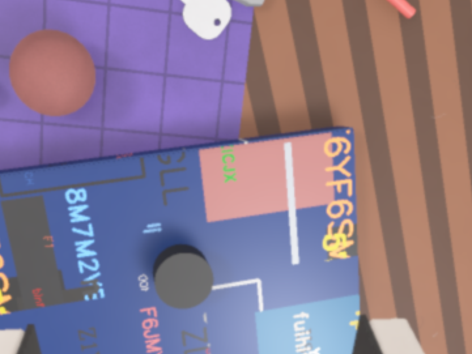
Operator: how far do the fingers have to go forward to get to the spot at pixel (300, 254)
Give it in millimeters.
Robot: 160 millimetres.
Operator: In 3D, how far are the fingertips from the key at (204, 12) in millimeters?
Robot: 209 millimetres.
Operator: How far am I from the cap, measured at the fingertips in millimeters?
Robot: 160 millimetres.
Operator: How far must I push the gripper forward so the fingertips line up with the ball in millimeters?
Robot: 153 millimetres.
